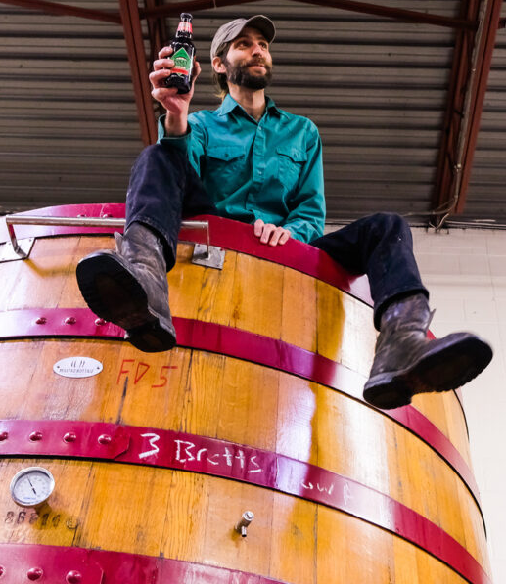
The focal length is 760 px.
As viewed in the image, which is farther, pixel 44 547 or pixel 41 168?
pixel 41 168

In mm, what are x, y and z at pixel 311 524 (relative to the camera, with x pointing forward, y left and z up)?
(2658, -205, -813)

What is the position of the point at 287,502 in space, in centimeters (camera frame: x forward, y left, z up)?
(267, -12, -74)

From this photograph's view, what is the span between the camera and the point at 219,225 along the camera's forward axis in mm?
3379

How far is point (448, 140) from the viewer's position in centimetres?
881

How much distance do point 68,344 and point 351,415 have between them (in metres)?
1.17

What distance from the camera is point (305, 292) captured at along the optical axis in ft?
11.0

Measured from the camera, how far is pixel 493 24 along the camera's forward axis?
7.75m

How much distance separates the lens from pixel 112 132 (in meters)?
9.05

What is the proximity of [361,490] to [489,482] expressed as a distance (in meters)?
4.68

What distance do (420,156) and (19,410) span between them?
730 cm

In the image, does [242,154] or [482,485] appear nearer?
[242,154]

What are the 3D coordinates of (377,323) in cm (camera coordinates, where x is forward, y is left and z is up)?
(316, -52, -13)

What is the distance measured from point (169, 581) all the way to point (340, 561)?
63cm

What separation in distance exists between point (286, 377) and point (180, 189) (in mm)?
967

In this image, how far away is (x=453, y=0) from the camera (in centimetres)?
818

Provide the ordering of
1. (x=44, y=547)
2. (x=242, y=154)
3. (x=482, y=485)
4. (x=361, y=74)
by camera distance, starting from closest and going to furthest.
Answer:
(x=44, y=547) < (x=242, y=154) < (x=482, y=485) < (x=361, y=74)

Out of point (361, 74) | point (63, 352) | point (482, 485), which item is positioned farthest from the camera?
point (361, 74)

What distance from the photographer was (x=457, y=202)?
8871mm

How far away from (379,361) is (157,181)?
120 centimetres

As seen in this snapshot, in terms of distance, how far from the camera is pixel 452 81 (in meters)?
8.49

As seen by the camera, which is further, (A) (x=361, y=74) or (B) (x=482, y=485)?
(A) (x=361, y=74)

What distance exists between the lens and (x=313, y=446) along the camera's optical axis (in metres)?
2.88
